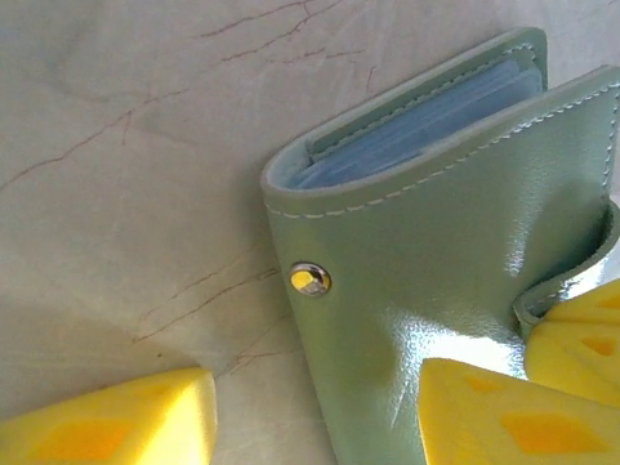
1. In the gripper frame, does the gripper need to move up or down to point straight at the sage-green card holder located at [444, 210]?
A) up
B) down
A
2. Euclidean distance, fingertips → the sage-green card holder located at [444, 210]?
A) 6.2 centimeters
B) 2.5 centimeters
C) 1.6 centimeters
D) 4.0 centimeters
D
